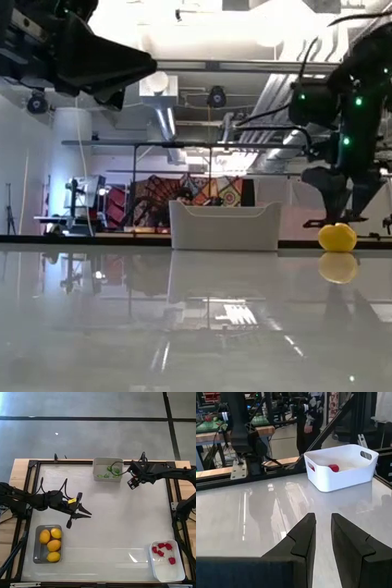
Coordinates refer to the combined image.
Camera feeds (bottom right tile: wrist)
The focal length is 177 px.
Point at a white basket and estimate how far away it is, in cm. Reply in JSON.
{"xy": [343, 465], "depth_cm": 60.8}
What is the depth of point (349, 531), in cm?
7.8
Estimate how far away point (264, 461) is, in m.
0.64
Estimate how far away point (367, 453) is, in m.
0.54
